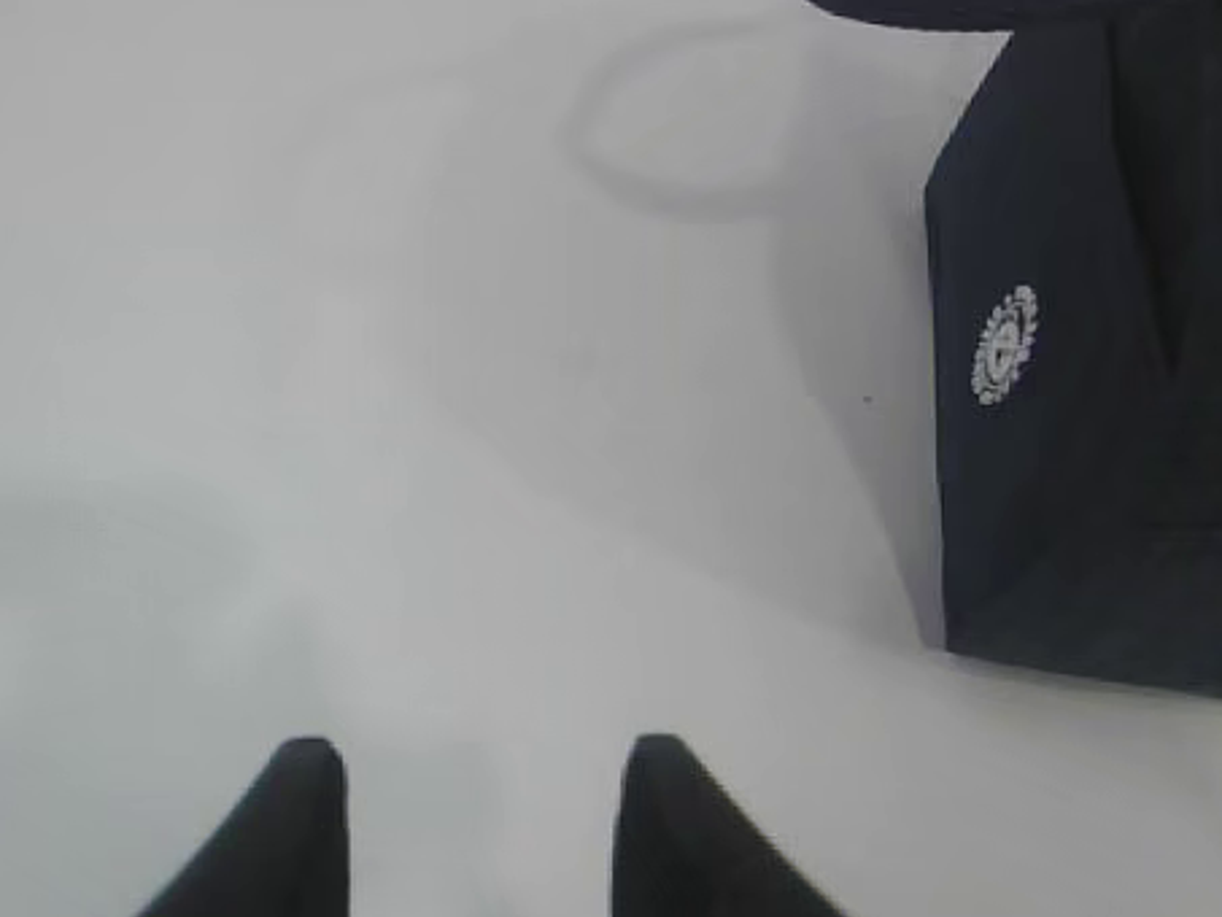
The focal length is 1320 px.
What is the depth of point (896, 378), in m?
0.460
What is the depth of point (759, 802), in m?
0.371
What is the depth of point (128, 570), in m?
0.430
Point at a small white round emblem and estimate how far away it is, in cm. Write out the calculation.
Position in the image: (1007, 338)
Opposite edges: (986, 406), (1025, 288)
Size in the image = sqrt((1025 - 986)^2 + (406 - 288)^2) = 124 px
Actual size ≈ 3.4 cm
Distance from the camera = focal length * actual size / size in the image = 1320 * 3.4 / 124 = 36.2 cm
